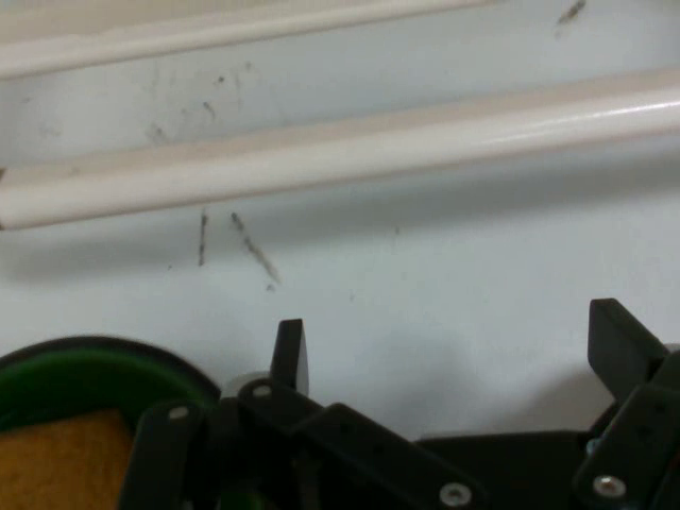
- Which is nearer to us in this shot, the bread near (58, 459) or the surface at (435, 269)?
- the bread near (58, 459)
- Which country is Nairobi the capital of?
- Kenya
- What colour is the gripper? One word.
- Black
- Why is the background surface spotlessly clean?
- It isn't spotless; it has several dark marks and smudges.
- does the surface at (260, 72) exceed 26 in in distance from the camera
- no
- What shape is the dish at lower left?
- Round
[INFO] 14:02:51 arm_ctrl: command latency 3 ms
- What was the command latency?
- 3 ms
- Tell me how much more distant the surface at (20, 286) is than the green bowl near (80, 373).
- 2.2 in
